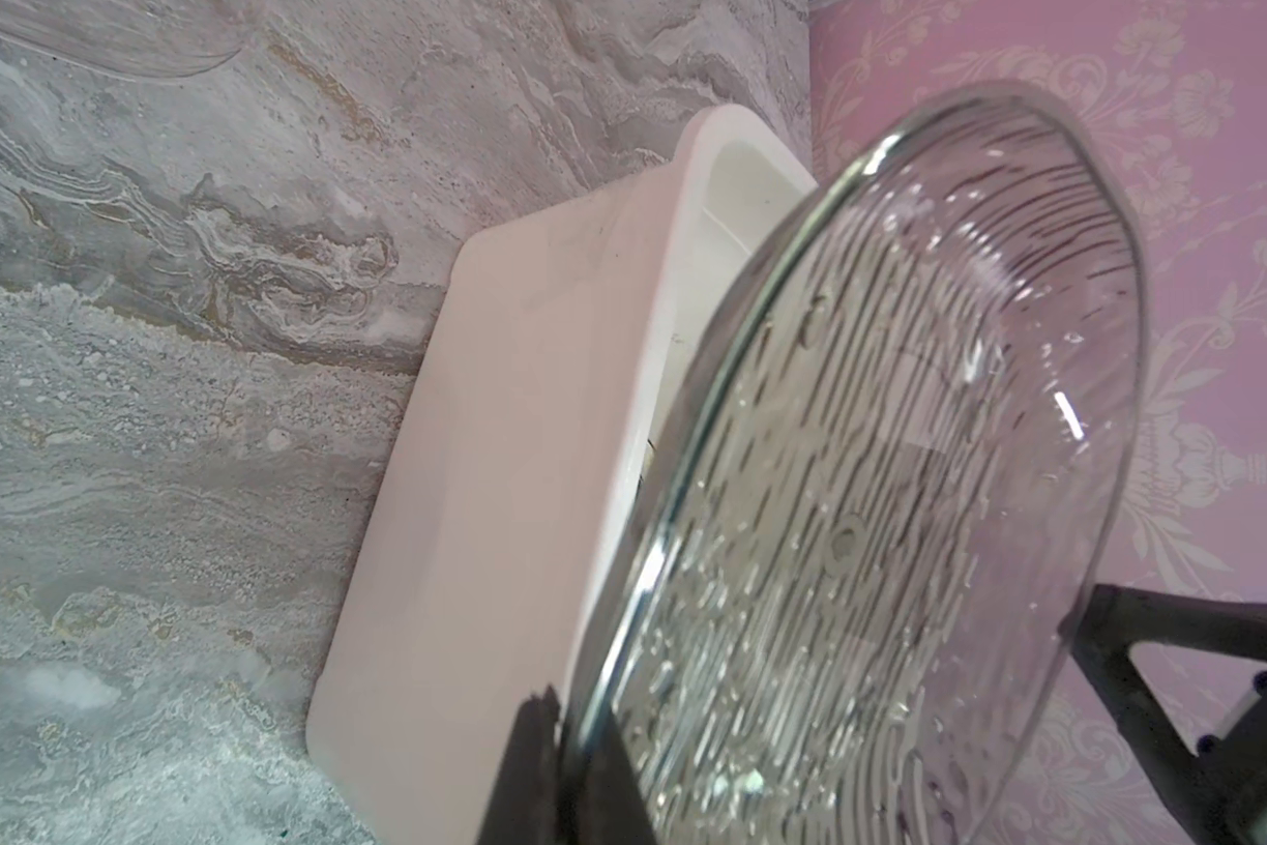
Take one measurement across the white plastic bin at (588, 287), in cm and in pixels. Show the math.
Real size ≈ 27.4 cm
Edges: (355, 810), (661, 167)
Size in pixels = √((661 − 355)² + (810 − 167)²) = 712 px
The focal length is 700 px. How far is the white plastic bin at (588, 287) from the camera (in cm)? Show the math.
Distance = focal length × real size / size in pixels = 700 × 27.4 / 712 = 26.9 cm
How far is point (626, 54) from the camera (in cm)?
52.2
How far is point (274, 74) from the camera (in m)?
0.332
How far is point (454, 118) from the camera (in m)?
0.407
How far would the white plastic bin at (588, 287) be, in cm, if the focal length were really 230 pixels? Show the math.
Distance = focal length × real size / size in pixels = 230 × 27.4 / 712 = 8.9 cm
